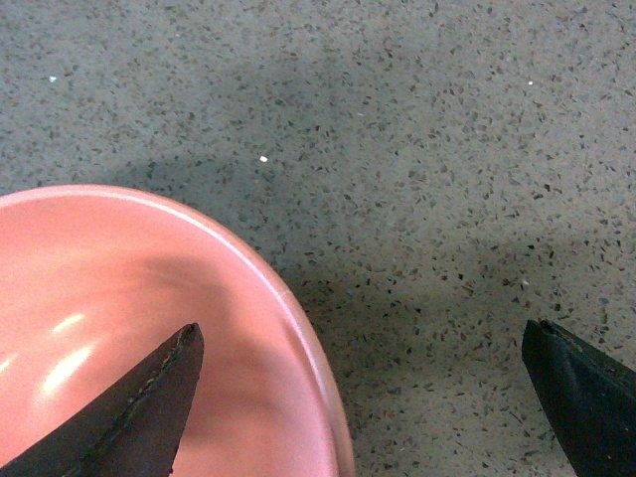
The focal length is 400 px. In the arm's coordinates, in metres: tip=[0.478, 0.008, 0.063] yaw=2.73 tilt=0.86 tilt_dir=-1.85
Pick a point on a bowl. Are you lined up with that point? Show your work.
Bowl: pixel (109, 267)
Going straight down, the gripper lands at: (355, 342)
Gap right in the image ≈ -0.072 m
Gap up in the image ≈ 0.019 m
Image right, in the arm's axes = (cos(yaw), sin(yaw)) = (cos(2.73), sin(2.73)) = (-0.916, 0.400)
Image up, in the arm's axes = (-sin(yaw), cos(yaw)) = (-0.400, -0.916)
Move = gap right * image right + gap up * image up = -0.072 * (-0.916, 0.400) + 0.019 * (-0.400, -0.916) = (0.058, -0.046) m
Target = tip + move = (0.478, 0.008) + (0.058, -0.046) = (0.536, -0.038) m
Distance to move = sqrt(0.058^2 + (-0.046)^2) = 0.074 m
Lined up (within 0.02 m)? 0.074 >= 0.02, so no
